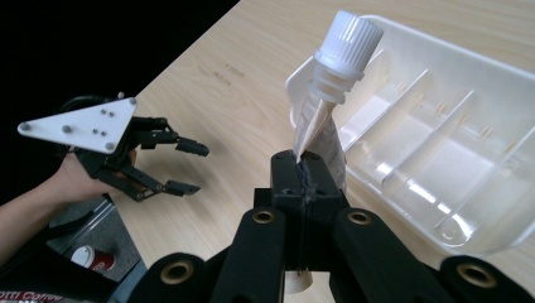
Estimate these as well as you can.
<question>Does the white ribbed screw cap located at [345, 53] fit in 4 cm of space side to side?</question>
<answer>Yes</answer>
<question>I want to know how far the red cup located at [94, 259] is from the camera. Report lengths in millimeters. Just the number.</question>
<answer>1035</answer>
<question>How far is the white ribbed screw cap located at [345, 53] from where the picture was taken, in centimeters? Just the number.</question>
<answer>8.6</answer>
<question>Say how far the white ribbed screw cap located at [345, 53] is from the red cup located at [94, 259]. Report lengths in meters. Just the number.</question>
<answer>1.250</answer>
